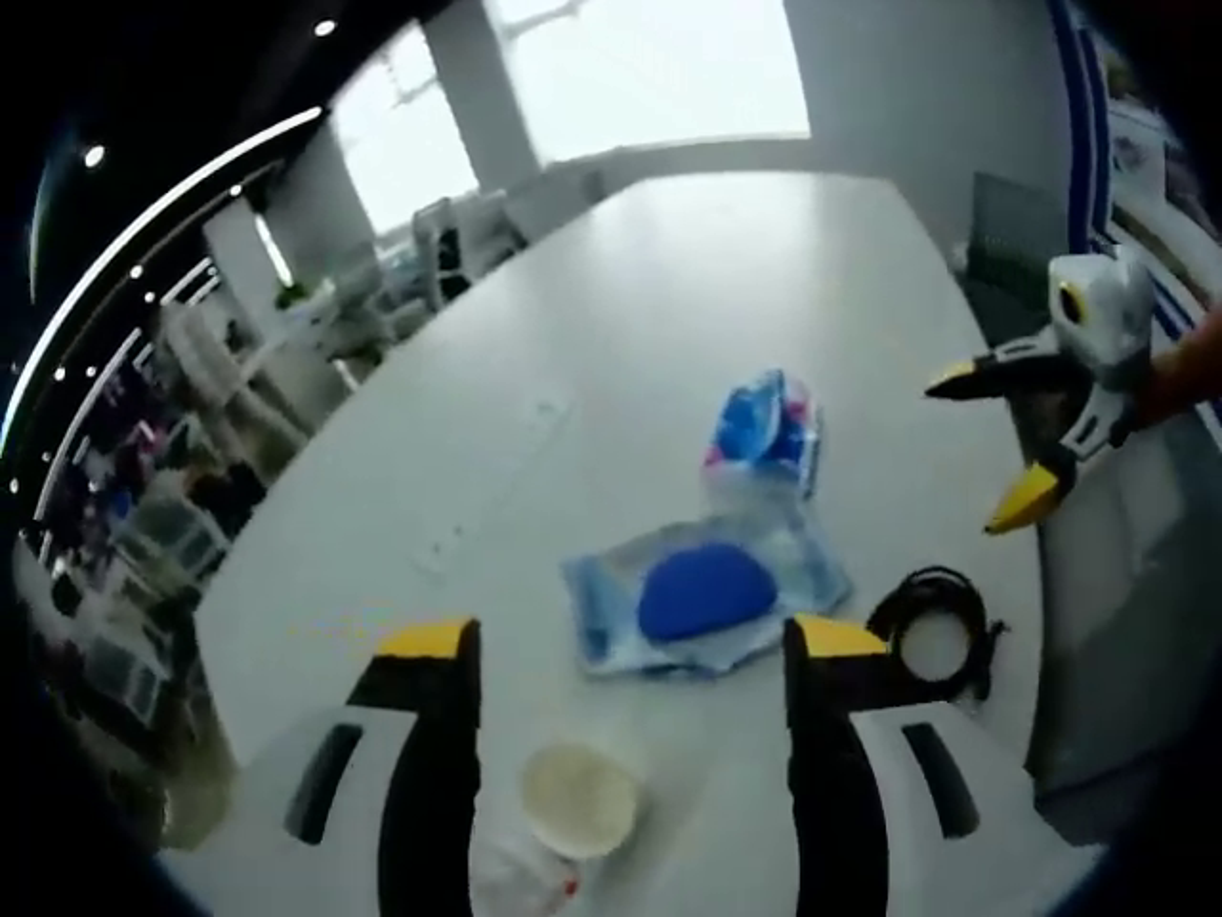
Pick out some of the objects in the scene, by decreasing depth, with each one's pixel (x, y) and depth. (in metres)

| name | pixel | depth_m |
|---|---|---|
| blue wet wipes pack | [606, 589] | 0.319 |
| coiled black cable | [938, 587] | 0.242 |

